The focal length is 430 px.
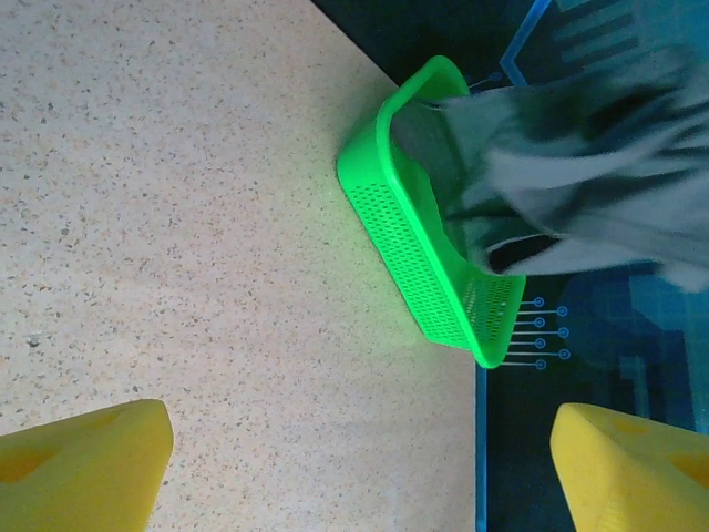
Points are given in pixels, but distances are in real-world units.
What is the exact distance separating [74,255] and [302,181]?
23.5 centimetres

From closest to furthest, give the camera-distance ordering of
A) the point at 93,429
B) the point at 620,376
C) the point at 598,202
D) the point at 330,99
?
the point at 93,429 < the point at 598,202 < the point at 330,99 < the point at 620,376

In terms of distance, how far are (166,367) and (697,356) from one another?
0.70m

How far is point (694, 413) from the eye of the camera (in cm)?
59.9

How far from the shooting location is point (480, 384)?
76.0cm

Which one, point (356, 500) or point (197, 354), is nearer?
point (197, 354)

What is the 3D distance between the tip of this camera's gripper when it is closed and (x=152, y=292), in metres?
0.28

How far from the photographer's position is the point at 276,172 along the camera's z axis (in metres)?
0.43

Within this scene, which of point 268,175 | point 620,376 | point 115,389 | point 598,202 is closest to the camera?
point 115,389

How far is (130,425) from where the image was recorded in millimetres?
79

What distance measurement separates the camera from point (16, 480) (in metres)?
0.07

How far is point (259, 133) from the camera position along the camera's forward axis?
1.380 feet

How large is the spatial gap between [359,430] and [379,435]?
4.0 cm

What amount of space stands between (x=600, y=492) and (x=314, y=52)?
52.0 cm

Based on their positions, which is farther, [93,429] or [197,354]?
[197,354]

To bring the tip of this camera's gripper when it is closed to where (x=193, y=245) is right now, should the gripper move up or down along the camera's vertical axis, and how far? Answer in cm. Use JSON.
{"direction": "up", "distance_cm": 5.1}

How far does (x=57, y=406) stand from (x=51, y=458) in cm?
24.6

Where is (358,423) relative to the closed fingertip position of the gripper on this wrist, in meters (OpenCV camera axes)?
(0.003, 0.145, 0.394)

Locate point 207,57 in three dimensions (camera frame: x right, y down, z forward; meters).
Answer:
(-0.131, -0.187, 0.383)

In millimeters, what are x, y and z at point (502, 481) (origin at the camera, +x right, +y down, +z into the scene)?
(252, 368, 729)

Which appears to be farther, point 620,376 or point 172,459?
point 620,376

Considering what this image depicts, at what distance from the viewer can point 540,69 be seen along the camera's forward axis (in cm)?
59.5

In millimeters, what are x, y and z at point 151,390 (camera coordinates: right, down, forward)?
(-148, 91, 312)

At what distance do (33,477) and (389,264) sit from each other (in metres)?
0.49

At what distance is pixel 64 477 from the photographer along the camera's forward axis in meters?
0.06

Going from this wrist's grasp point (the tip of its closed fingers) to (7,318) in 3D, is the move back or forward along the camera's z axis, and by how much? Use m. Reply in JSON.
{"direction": "forward", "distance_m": 0.159}

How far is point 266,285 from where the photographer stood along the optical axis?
16.02 inches
